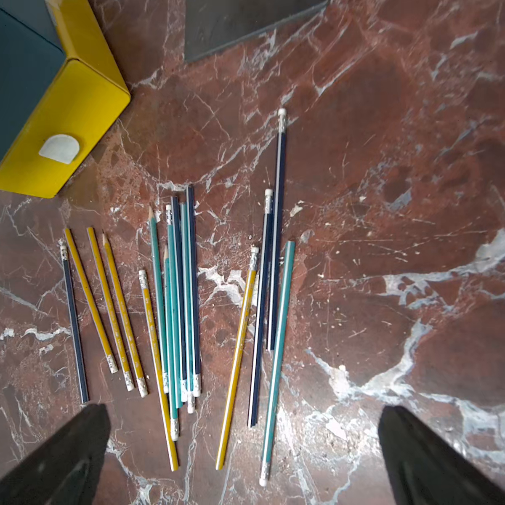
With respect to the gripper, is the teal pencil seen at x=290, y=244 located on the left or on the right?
Should be right.
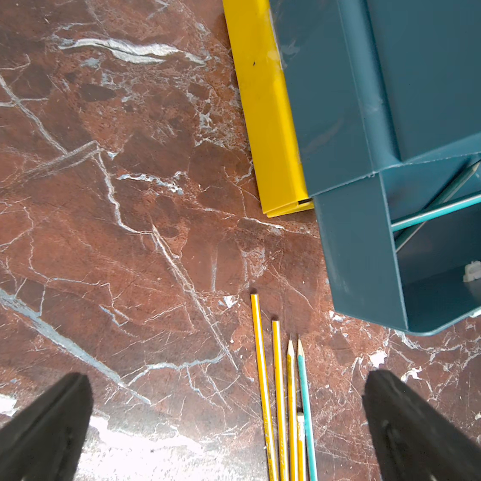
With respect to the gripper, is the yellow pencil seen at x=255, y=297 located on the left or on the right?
Should be right.
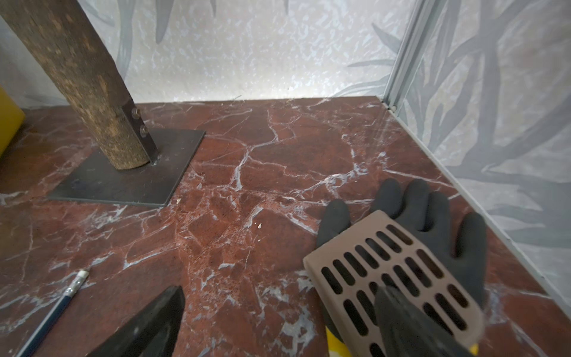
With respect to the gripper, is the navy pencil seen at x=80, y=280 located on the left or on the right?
Should be left.
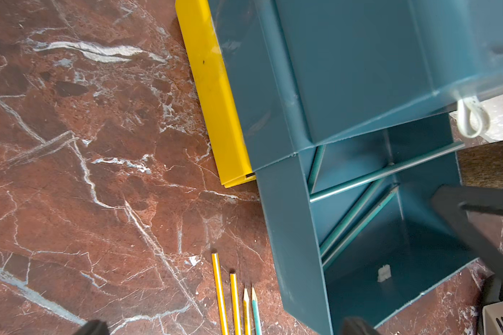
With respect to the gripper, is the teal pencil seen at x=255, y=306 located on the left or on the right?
Should be right.
